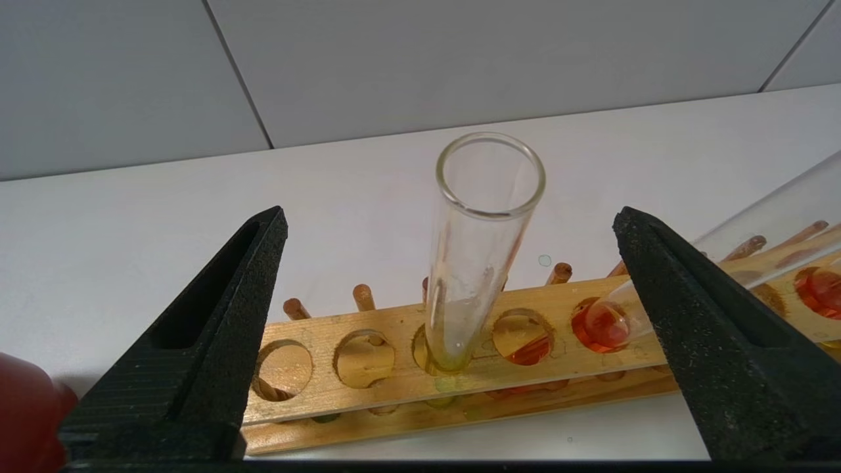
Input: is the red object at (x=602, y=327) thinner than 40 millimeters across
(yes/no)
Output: yes
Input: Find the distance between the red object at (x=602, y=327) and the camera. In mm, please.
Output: The camera sees the red object at (x=602, y=327) at a depth of 152 millimeters.
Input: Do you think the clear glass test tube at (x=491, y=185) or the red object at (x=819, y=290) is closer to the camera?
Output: Comparing how far the clear glass test tube at (x=491, y=185) and the red object at (x=819, y=290) are from the camera, the nearer is the clear glass test tube.
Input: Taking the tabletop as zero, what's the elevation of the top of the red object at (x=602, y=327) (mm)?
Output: The top of the red object at (x=602, y=327) is 102 millimeters above the tabletop.
